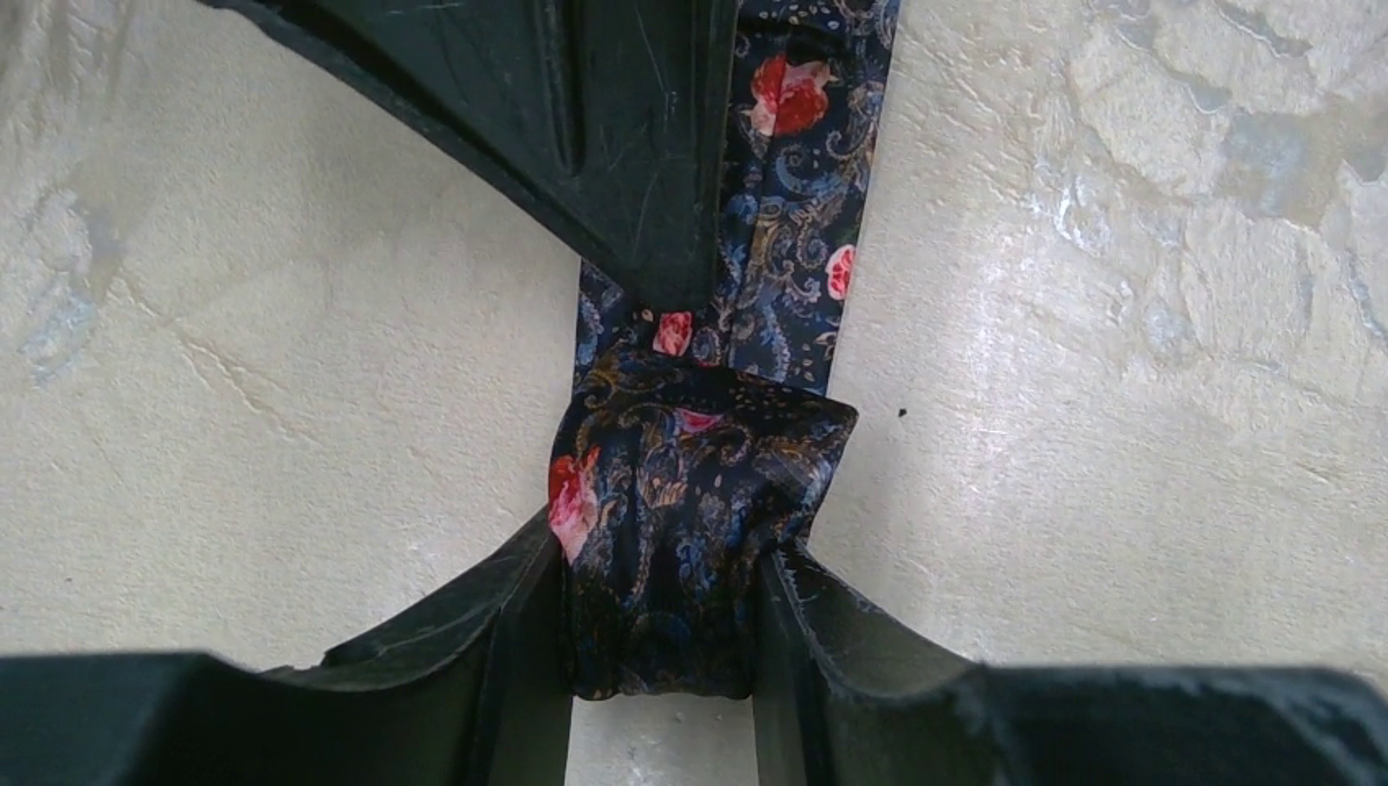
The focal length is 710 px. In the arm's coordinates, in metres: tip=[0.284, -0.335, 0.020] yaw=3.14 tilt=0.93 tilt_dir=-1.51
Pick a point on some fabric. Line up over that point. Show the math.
Fabric: at (676, 503)
Going straight down, the gripper lands at: (667, 512)
Gap right in the picture ≈ 0.005 m
Gap up in the picture ≈ 0.003 m
Picture right, in the arm's axes = (cos(yaw), sin(yaw)) = (cos(3.14), sin(3.14)) = (-1.000, 0.002)
Picture up, in the arm's axes = (-sin(yaw), cos(yaw)) = (-0.002, -1.000)
Move = gap right × picture right + gap up × picture up = 0.005 × (-1.000, 0.002) + 0.003 × (-0.002, -1.000) = (-0.005, -0.003) m
New position = tip + move = (0.284, -0.335) + (-0.005, -0.003) = (0.279, -0.338) m
Distance to move = √((-0.005)² + (-0.003)²) = 0.006 m
Lined up before moving (within 0.02 m)? 0.006 < 0.02, so yes
